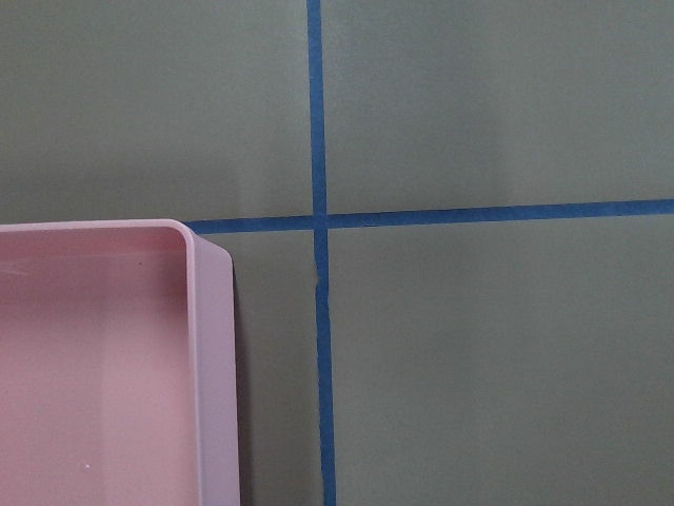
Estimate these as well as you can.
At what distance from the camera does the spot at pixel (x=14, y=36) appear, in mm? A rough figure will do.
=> 379 millimeters
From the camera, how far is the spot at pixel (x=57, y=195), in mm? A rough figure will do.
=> 372 millimeters
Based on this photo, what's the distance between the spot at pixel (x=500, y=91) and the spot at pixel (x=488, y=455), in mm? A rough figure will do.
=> 264 millimeters
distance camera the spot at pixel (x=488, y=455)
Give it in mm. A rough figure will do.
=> 347 millimeters
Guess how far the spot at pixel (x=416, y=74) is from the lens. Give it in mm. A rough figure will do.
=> 361 millimeters
